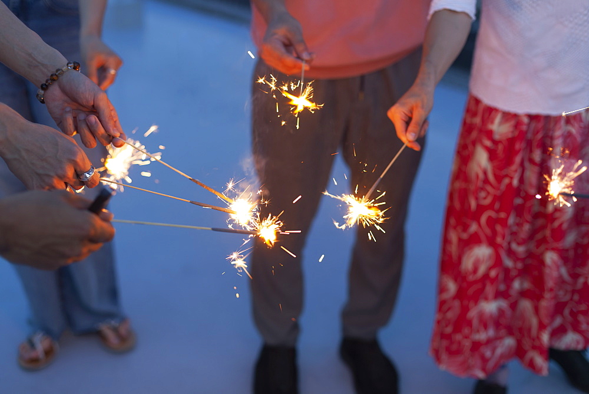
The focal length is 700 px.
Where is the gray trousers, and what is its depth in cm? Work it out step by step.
Position in the image: (309, 179)
Edges: (293, 344), (344, 79)
Size in pixels = √((344 - 293)² + (344 - 79)²) = 270 px
Actual size ≈ 70.8 cm
Depth = focal length · actual size / size in pixels = 700 · 70.8 / 270 = 183.6 cm
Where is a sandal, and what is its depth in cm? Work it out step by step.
Position in the image: (41, 351)
Edges: (20, 365), (53, 339)
Size in pixels = √((53 - 20)² + (365 - 339)²) = 42 px
Actual size ≈ 12.7 cm
Depth = focal length · actual size / size in pixels = 700 · 12.7 / 42 = 211.7 cm
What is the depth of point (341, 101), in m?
1.788
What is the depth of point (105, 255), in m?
2.123
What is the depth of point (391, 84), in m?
1.801
